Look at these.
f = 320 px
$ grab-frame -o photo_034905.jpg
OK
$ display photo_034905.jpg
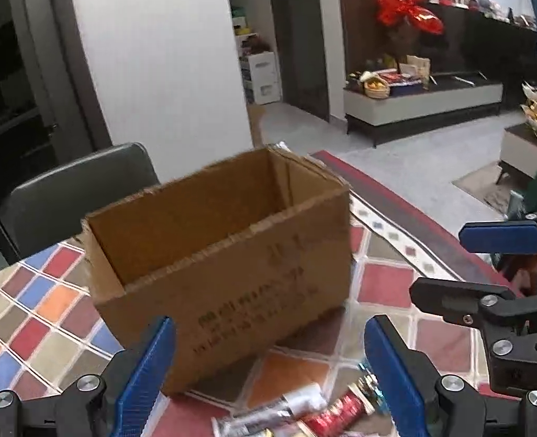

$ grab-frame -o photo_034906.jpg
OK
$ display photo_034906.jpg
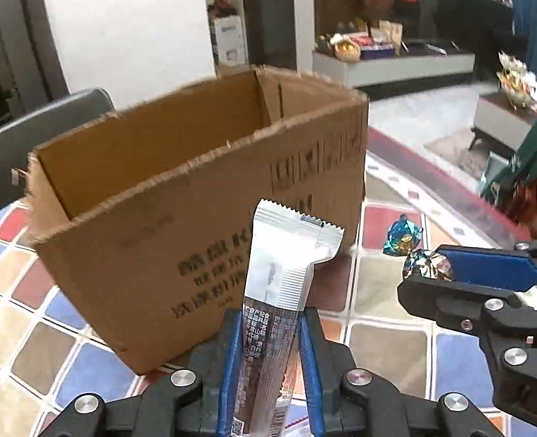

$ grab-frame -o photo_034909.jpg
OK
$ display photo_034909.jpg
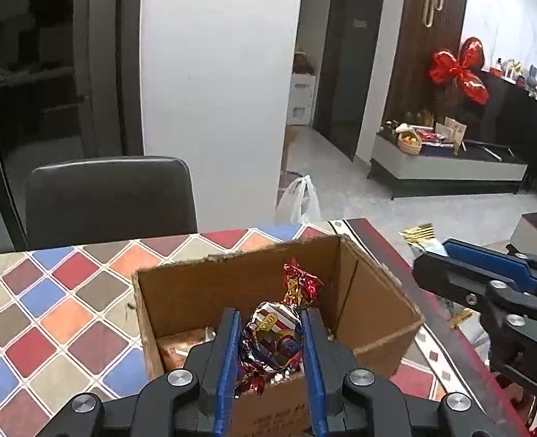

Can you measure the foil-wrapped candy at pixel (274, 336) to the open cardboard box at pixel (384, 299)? 234mm
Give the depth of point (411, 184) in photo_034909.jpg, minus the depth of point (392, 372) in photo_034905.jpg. 2206mm
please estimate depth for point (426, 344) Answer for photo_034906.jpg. 228mm
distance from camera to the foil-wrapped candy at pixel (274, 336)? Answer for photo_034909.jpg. 108mm
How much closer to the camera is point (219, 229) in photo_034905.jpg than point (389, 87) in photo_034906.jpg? 1916mm
